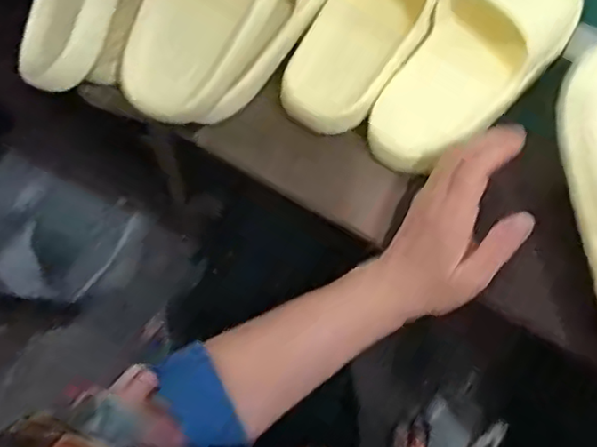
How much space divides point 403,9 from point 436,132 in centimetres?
11.3

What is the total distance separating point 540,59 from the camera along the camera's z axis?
17.46 inches

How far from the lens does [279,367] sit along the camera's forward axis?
0.410m

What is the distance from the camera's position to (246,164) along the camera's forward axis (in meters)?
0.489

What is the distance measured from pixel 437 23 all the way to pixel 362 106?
9.6cm

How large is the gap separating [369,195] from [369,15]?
6.01 inches

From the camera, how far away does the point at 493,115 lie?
1.482 ft

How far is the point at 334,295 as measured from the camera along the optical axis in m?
0.418

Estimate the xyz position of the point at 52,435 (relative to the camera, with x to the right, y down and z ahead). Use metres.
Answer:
(-0.113, 0.099, 0.364)

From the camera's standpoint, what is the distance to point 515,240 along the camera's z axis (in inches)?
14.17

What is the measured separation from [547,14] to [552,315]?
0.817 ft

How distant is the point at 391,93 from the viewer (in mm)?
475

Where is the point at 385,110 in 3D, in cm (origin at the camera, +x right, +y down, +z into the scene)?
(7.1, -9.2, 47.2)

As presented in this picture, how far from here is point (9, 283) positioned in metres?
1.157

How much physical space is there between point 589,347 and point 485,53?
248 millimetres

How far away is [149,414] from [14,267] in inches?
33.77

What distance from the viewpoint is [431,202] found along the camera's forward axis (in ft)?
1.331

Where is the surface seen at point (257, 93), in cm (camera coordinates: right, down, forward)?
(-3.1, -11.4, 52.3)
